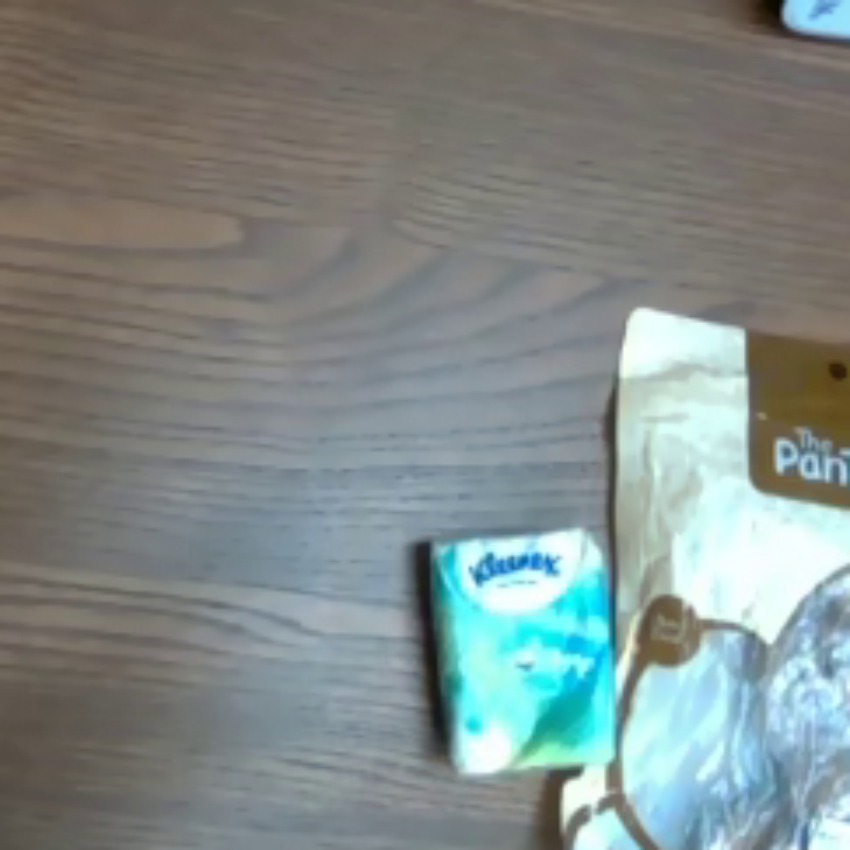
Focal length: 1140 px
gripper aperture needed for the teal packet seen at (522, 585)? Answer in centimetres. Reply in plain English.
Side to side, the width of the teal packet seen at (522, 585) is about 5.3 centimetres.
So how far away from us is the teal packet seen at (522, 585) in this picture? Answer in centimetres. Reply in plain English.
The picture puts the teal packet seen at (522, 585) at a depth of 35.6 centimetres.
